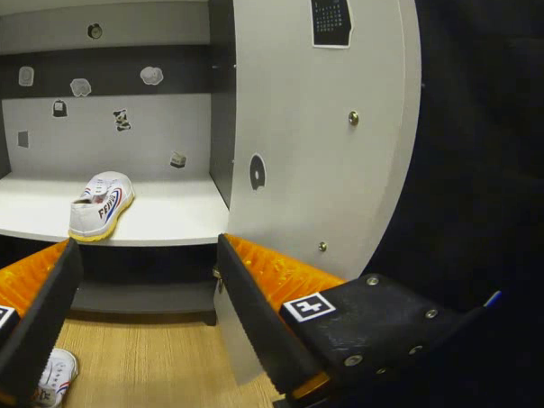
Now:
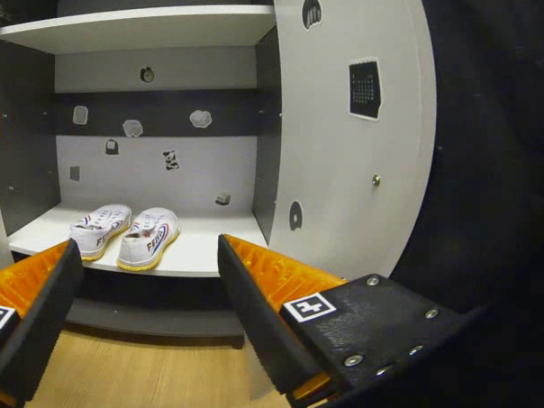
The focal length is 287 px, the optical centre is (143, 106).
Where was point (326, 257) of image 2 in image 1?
[298, 217]
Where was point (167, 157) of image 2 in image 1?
[118, 117]
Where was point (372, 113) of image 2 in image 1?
[341, 40]
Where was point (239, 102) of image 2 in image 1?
[191, 57]
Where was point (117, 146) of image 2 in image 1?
[65, 107]
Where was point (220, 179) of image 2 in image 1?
[174, 140]
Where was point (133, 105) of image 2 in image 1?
[81, 64]
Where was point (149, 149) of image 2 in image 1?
[98, 110]
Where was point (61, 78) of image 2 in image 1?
[6, 39]
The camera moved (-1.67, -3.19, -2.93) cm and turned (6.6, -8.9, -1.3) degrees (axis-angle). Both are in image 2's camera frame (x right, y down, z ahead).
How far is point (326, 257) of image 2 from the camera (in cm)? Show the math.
Match in image 1: (298, 217)
Lens distortion: too large to triangulate
Estimated depth ≈ 18.7 cm
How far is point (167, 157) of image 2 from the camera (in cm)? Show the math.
Match in image 1: (118, 117)
Lens distortion: too large to triangulate
Estimated depth ≈ 70.5 cm
